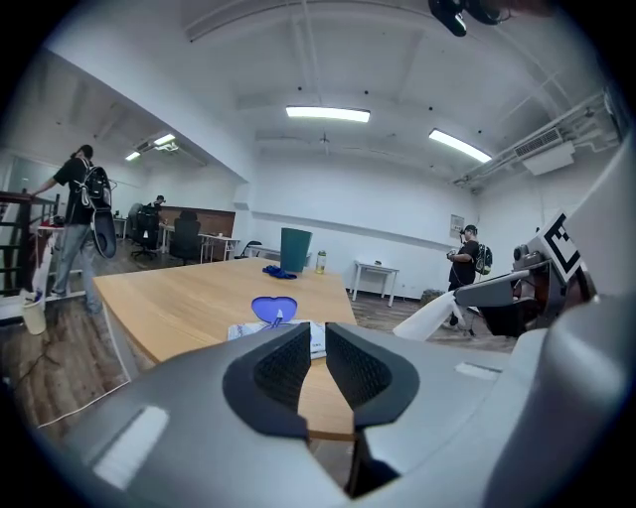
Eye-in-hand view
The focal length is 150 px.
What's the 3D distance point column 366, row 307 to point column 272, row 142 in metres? roughly 3.99 m
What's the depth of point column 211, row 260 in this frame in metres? roughly 3.37 m
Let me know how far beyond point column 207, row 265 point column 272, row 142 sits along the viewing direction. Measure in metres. roughly 2.26 m
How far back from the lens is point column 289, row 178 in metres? roughly 3.23 m
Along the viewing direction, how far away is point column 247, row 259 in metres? roughly 1.12 m
